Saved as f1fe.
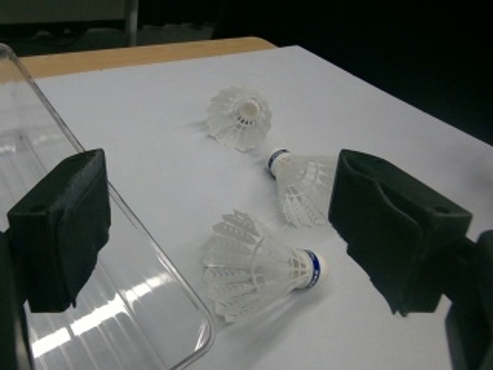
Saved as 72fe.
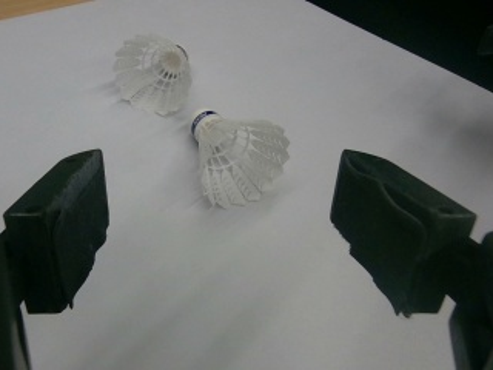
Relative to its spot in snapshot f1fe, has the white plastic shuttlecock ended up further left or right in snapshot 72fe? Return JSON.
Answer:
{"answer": "left"}
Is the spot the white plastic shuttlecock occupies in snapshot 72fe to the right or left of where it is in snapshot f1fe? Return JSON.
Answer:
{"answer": "left"}
